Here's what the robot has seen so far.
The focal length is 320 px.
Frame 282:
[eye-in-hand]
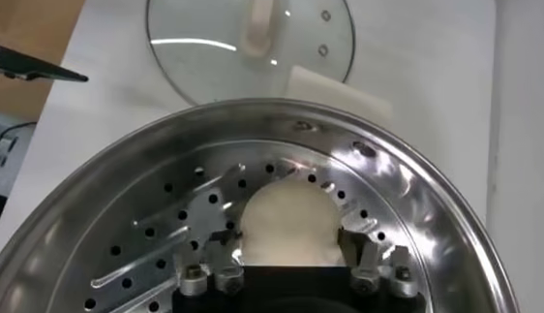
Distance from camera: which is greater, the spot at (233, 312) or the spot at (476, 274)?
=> The spot at (476, 274)
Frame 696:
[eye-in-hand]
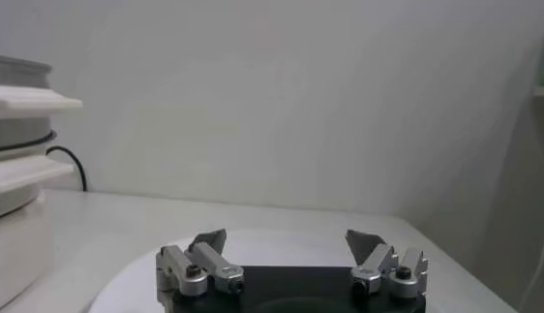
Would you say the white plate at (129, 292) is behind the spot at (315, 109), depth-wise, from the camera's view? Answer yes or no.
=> No
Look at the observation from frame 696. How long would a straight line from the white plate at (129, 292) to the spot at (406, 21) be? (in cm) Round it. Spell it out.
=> Sixty centimetres
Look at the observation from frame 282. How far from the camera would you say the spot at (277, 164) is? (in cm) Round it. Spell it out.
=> Twenty-seven centimetres
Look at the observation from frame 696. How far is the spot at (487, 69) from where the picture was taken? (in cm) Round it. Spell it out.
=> Sixty centimetres
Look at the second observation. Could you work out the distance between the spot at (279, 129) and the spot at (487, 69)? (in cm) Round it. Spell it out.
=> Forty-one centimetres
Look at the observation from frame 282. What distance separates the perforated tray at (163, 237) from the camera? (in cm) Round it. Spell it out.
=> Twenty-five centimetres
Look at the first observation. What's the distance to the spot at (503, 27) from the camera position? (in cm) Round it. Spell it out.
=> Fifty-two centimetres
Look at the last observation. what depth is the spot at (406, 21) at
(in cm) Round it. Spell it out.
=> Fifty-seven centimetres
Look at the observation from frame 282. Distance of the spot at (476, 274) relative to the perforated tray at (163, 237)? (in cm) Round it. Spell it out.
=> Twenty-three centimetres
